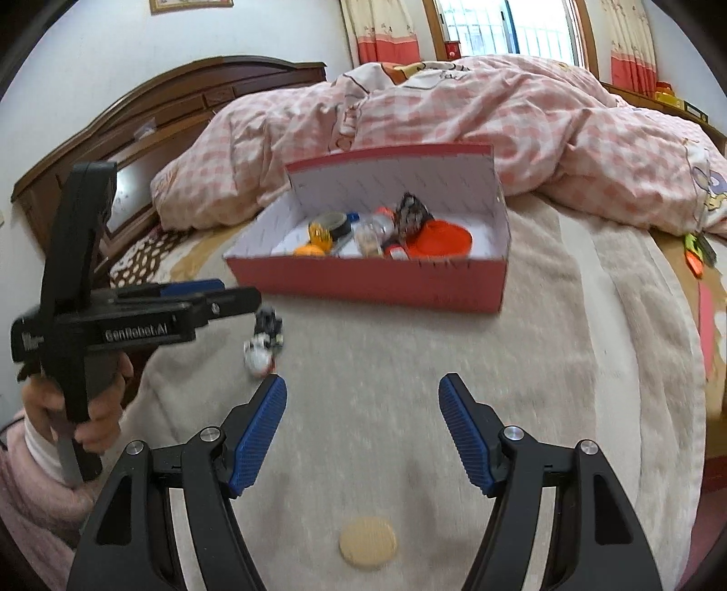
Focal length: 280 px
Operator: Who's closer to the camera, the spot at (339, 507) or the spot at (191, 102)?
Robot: It's the spot at (339, 507).
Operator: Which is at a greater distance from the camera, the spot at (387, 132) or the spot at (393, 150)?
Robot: It would be the spot at (387, 132).
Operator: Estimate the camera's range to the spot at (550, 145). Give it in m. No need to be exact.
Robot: It's 0.24 meters away.
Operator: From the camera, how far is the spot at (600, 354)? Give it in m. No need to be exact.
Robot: It's about 0.15 meters away.
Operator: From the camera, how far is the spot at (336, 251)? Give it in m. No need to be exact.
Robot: I'd estimate 0.31 meters.
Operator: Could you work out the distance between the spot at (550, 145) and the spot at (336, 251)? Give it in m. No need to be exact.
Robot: 0.30 meters or so.
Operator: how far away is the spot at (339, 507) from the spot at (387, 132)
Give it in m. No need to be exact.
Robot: That's roughly 0.42 meters.
